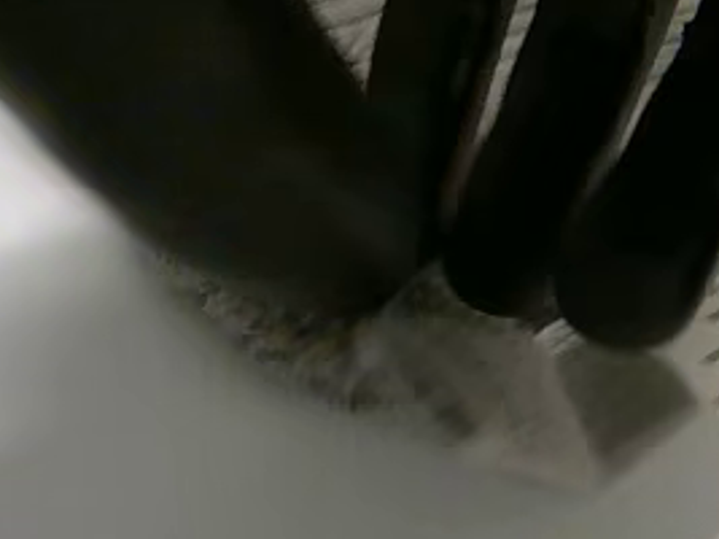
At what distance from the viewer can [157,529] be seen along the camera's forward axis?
0.12 metres

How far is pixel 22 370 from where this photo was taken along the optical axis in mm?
131

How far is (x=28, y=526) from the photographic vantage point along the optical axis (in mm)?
116

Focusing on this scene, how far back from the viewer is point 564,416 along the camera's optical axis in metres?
0.15

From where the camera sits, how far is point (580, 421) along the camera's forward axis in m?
0.15

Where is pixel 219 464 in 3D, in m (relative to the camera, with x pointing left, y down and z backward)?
(0.017, 0.024, -0.130)

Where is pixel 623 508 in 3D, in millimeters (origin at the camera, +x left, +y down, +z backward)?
(-36, 33, -141)

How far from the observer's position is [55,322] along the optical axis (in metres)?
0.14

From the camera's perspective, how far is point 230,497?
126 millimetres

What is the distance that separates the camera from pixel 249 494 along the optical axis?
12.8 cm

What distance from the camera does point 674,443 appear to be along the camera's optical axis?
5.97 inches
